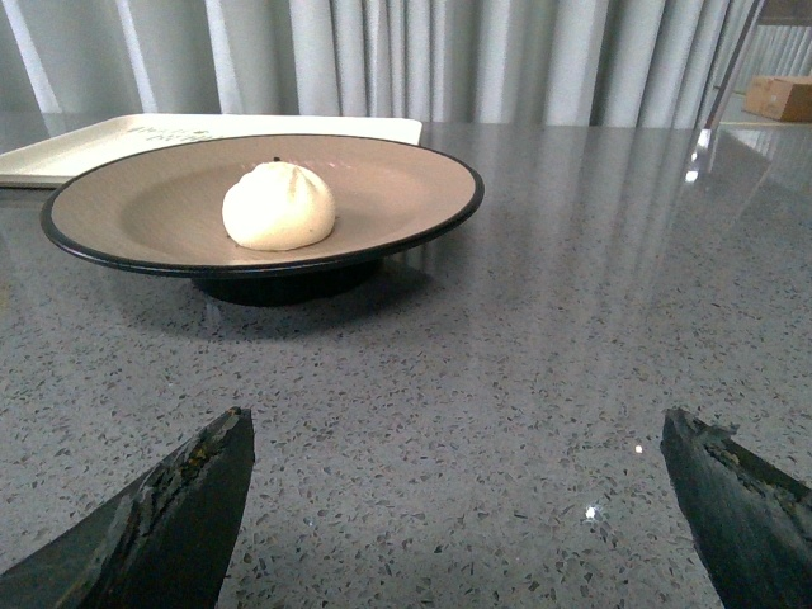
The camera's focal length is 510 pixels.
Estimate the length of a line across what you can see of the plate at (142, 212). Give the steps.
True size ~ 20.5 cm
Edge pixels: (42, 223), (482, 189)
Apparent size = sqrt((482 - 42)**2 + (223 - 189)**2) = 441 px
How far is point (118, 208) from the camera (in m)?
0.265
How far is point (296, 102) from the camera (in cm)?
71.3
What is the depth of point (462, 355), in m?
0.222
